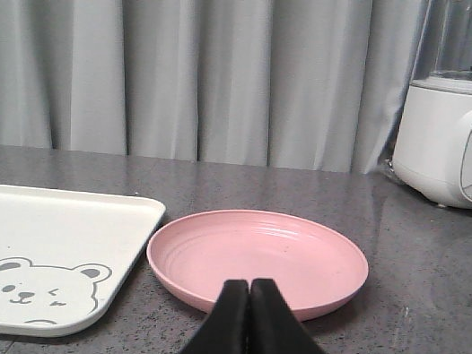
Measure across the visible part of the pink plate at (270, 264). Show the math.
Real size ≈ 19.0 cm
Edges: (147, 253), (367, 273)
Size in pixels = √((367 - 147)² + (273 - 253)²) = 221 px
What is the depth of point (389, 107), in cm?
78.3
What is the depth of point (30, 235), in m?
0.45
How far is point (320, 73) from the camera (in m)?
0.77
